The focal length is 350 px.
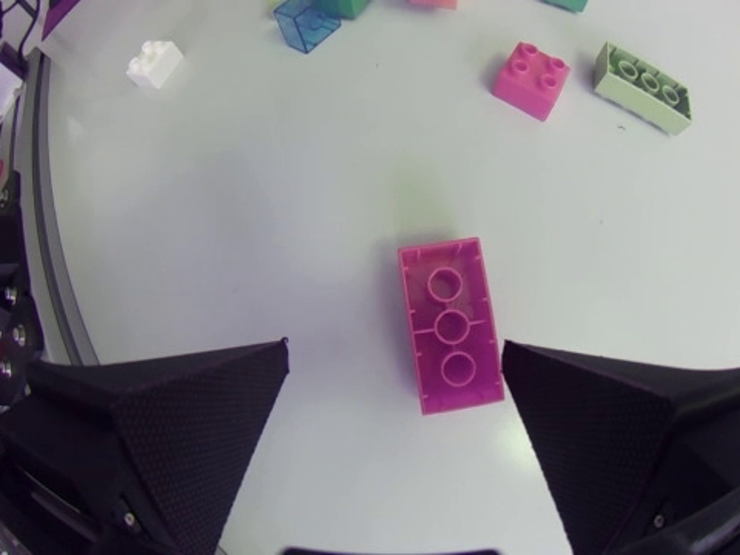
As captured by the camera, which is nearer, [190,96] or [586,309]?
[586,309]

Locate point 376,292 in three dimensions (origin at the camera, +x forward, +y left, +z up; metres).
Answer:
(0.152, -0.003, -0.006)

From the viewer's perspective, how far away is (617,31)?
0.16 metres

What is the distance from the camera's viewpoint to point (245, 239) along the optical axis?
0.536 ft

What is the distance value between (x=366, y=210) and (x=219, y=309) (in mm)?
85

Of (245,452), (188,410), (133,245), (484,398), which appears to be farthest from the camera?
(133,245)

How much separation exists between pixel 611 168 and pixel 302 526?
0.24m

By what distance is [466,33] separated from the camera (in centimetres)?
16.6

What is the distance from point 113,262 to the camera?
0.570 ft

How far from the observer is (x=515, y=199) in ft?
0.49

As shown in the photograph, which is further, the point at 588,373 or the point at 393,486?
the point at 393,486

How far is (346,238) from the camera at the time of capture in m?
0.16

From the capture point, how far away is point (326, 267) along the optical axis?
0.513ft

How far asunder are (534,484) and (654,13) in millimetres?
361

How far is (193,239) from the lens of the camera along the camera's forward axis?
0.549 feet

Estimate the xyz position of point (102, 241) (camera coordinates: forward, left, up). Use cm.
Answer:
(17.7, 17.4, 2.0)

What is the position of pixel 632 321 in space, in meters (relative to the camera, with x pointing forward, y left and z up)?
(0.135, -0.126, -0.023)

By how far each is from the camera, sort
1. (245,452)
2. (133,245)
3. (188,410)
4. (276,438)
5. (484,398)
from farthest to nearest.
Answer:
(133,245), (276,438), (484,398), (245,452), (188,410)

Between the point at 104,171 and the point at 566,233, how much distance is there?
0.944 ft

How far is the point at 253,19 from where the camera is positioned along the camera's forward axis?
0.619 feet

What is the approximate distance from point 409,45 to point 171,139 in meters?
0.15

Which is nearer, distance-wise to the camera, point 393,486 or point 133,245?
point 393,486

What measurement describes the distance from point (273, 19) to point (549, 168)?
0.20 m
